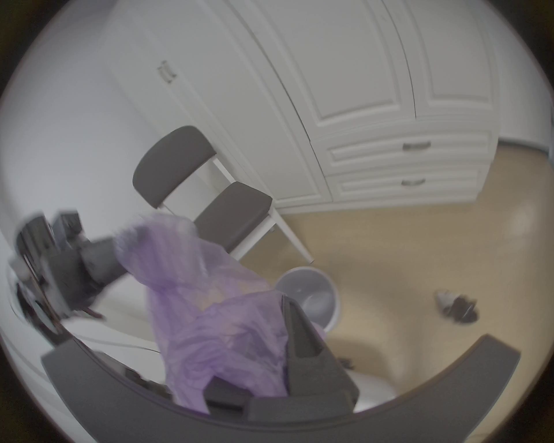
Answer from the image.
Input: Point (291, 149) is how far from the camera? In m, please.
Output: 0.60 m.
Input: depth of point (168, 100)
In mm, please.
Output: 501 mm.
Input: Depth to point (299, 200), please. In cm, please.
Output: 86 cm.
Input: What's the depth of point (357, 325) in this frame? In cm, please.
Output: 45 cm.
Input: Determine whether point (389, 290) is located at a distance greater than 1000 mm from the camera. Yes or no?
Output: No.
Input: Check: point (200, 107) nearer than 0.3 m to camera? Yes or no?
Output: No.
